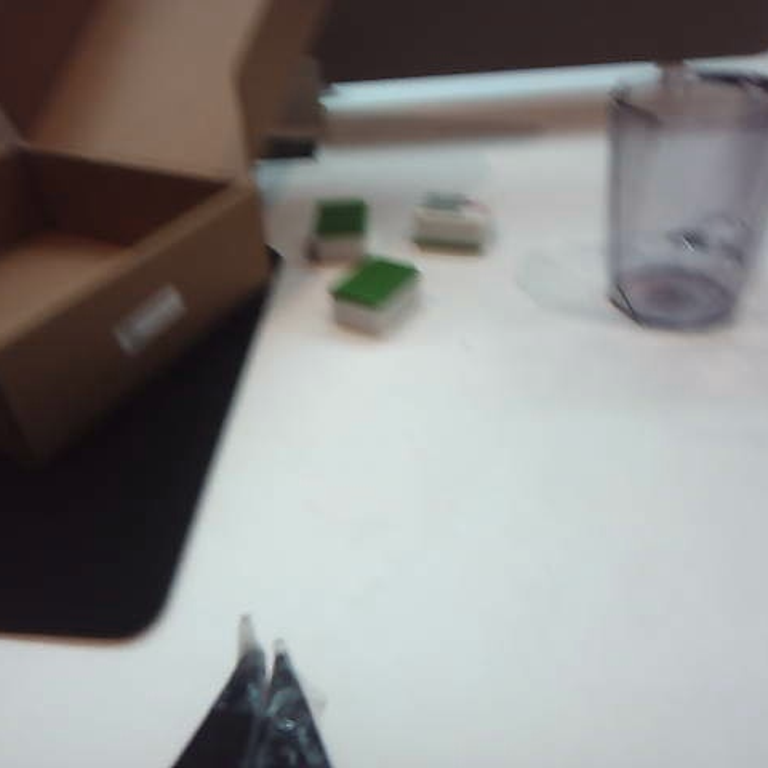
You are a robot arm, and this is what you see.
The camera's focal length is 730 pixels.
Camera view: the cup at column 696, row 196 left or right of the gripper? Right
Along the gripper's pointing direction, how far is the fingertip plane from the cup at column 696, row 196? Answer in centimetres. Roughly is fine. Approx. 26 cm
